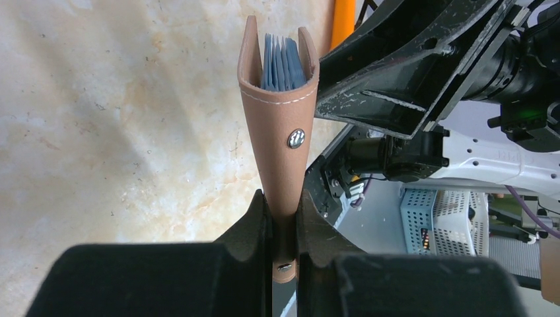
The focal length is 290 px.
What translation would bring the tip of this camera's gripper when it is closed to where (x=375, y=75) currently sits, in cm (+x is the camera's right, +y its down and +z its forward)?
(5.6, -7.0, 2.6)

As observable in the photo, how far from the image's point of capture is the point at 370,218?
0.610 m

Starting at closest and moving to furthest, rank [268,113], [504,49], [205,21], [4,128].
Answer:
[268,113]
[4,128]
[504,49]
[205,21]

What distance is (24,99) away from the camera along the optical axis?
164mm

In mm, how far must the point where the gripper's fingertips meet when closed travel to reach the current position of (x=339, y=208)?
357

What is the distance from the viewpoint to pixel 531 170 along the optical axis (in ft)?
1.285

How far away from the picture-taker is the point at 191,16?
25.5cm

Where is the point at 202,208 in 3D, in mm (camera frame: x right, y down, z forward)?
(-77, 46, 266)

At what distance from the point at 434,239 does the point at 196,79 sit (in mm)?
745

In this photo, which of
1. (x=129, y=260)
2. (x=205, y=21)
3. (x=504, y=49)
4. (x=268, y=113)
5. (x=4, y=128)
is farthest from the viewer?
(x=205, y=21)

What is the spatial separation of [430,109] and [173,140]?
20.0 cm

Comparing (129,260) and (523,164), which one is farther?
(523,164)

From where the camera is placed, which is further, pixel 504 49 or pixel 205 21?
pixel 205 21

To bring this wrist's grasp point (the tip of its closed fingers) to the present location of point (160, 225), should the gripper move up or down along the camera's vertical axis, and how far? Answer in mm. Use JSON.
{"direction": "down", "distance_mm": 35}

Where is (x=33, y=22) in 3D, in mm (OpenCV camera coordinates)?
(-149, -80, 167)

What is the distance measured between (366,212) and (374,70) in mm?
465

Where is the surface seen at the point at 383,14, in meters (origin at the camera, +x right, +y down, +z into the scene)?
(0.068, -0.100, 0.196)

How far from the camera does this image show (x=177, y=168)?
9.65 inches

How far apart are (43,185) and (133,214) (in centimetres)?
6.0

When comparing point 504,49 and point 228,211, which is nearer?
point 504,49

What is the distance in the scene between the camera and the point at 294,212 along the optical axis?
111 millimetres

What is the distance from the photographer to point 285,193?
0.101 metres

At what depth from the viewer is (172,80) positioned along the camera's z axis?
9.49 inches

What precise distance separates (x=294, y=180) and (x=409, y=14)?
0.162 meters

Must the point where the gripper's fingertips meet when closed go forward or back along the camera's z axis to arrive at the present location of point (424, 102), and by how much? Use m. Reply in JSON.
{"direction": "forward", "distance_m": 0.045}

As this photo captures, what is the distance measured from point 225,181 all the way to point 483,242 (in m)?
0.920

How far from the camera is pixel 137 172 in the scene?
0.218m
